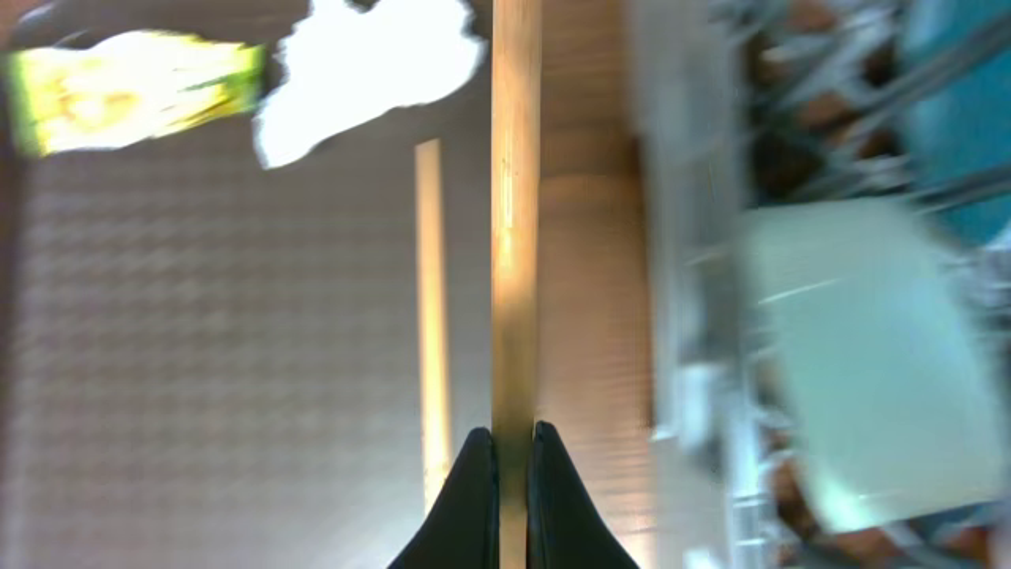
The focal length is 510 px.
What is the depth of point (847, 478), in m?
0.146
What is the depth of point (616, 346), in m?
0.266
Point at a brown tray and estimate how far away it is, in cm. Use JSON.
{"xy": [209, 308], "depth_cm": 28.0}
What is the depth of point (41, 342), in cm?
28.5
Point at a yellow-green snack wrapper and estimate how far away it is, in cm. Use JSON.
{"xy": [117, 94], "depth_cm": 28.1}
